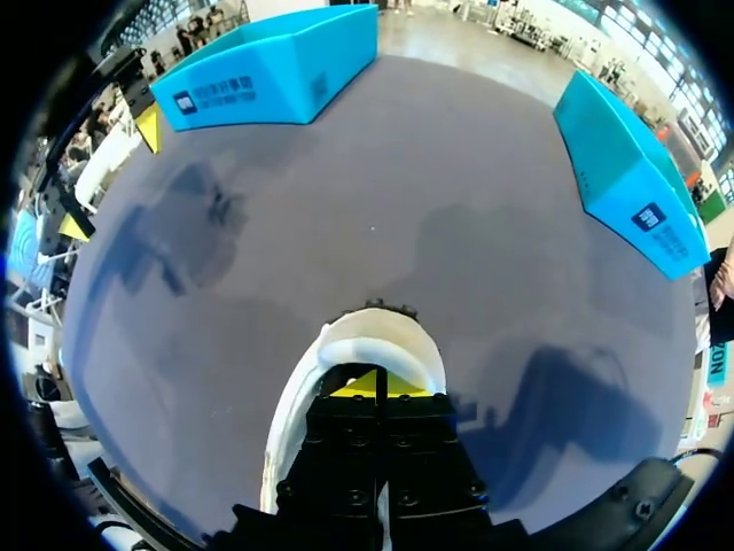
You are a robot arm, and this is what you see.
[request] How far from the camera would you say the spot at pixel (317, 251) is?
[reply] Its depth is about 8.4 in.
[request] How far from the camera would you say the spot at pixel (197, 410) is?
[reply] Its depth is about 6.4 in.
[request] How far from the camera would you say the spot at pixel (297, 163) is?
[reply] Its depth is about 9.7 in.
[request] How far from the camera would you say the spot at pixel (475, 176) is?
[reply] Its depth is about 9.8 in.
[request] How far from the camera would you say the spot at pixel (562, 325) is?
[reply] Its depth is about 7.9 in.
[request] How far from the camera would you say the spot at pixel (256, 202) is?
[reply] Its depth is about 9.0 in.
